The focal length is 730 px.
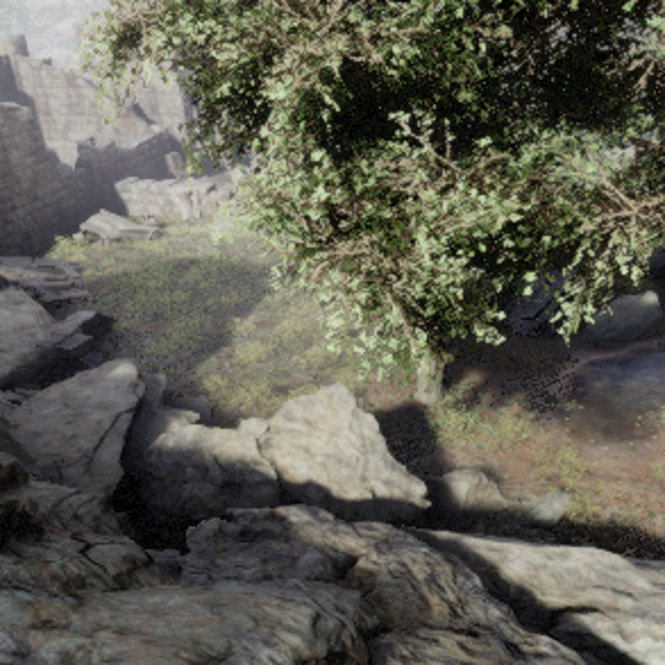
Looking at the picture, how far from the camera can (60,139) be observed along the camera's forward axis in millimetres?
42409

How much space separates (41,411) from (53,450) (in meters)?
2.35

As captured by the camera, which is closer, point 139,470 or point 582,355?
point 139,470

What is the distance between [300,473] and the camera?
12065 millimetres

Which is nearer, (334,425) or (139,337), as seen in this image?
(334,425)

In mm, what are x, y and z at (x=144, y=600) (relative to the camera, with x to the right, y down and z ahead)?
(-1412, 2011, 5230)

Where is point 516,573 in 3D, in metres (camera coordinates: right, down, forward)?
(2.09, 2.79, 8.23)

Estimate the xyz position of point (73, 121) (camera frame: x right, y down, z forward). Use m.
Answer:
(-14.70, -11.73, 41.41)

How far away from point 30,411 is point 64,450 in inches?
107

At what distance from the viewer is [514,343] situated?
18914 millimetres

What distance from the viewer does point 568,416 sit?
15570 millimetres

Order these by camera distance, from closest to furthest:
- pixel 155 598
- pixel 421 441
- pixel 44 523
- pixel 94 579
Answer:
pixel 155 598 → pixel 94 579 → pixel 44 523 → pixel 421 441

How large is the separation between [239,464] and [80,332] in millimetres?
11139

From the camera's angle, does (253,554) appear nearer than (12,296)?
Yes

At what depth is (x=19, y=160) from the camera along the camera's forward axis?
3121cm

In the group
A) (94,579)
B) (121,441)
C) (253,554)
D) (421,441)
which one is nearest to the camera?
(94,579)

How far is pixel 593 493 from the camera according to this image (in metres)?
13.0

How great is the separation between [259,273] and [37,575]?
68.7ft

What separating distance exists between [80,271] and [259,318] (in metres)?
10.5

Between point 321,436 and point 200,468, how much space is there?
222cm

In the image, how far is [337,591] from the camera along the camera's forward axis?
6230 mm

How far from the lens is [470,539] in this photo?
8.63m

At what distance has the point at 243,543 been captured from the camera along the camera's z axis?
308 inches
